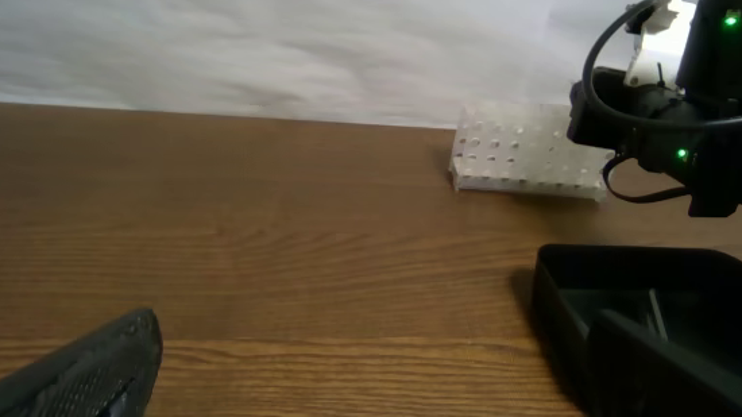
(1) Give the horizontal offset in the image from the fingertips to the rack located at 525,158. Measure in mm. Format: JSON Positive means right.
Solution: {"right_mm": 149}
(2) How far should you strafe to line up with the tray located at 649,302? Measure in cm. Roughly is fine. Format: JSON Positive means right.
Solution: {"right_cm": 22}
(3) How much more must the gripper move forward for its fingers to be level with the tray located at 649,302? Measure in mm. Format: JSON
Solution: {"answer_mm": 220}
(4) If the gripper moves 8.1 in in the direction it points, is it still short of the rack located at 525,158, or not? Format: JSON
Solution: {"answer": true}
